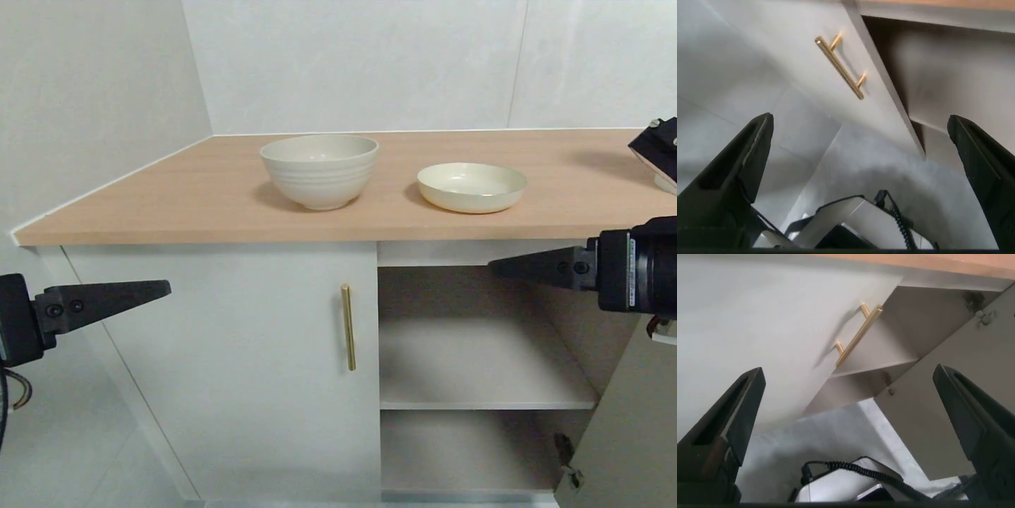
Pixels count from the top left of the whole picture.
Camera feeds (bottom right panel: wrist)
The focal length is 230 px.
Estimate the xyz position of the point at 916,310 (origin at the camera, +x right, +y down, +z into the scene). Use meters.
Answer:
(0.228, -0.228, 0.764)

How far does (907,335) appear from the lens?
2.646 feet

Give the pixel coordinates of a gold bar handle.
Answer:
(861, 333)

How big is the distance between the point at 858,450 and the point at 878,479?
0.276 metres

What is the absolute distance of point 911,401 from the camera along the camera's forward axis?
863 mm

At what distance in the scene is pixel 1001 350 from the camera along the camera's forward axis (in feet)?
1.936

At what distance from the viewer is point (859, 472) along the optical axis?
2.253ft

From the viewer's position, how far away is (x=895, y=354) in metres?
0.730

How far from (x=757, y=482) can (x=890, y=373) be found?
0.611m

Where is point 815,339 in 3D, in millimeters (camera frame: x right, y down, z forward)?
(-48, -64, 359)

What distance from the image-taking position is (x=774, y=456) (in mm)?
805

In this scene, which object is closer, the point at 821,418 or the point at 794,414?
the point at 794,414

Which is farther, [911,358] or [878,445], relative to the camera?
[878,445]

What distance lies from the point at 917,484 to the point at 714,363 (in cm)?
101.1

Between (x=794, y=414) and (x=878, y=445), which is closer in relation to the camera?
(x=794, y=414)

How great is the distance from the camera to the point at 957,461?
79.0cm

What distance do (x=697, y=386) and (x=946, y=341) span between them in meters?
0.643

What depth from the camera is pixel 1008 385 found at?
0.606 meters
